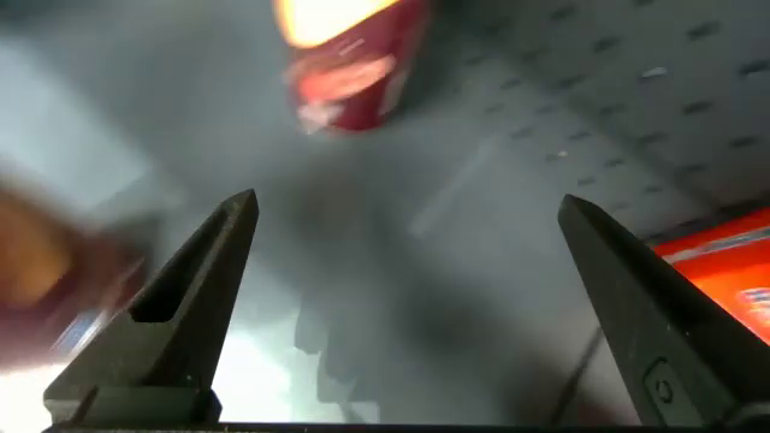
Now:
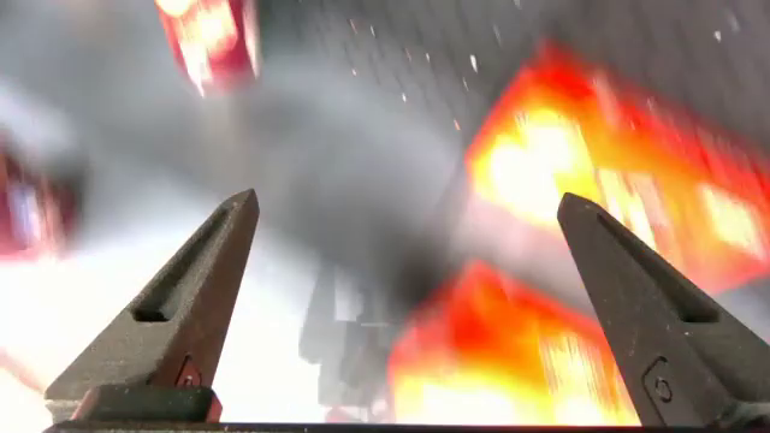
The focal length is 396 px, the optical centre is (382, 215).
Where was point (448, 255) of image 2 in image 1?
[588, 399]
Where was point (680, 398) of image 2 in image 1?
on the gripper
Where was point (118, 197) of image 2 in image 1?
hidden
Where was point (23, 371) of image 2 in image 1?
out of view
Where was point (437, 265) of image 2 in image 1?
[573, 411]
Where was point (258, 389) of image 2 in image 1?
out of view
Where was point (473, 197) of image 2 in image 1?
hidden
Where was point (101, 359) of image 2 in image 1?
on the gripper
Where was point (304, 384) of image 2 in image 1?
out of view
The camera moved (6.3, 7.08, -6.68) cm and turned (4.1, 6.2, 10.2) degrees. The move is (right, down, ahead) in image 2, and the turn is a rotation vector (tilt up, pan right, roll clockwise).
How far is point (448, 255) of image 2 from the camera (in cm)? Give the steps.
Same point in image 1: (588, 399)
Lens distortion: small
Corrected for the turn = (588, 399) rotated by (-4.1, -6.2, -10.2) degrees = (573, 388)
Parallax in y = 388 - 255 = 133 px
Pixels from centre = 388 - 215 = 173 px
Depth = (focal length * move down - pixels from centre * move ahead) / parallax = (396 * 7.08 - 173 * (-6.68)) / 133 = (2803.68 - (-1155.64)) / 133 = 3959.32 / 133 = 29.8 cm
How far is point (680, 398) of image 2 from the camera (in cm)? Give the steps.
Same point in image 1: it moves with the camera, so can't triangulate
Depth by eye ~ 7.2 cm
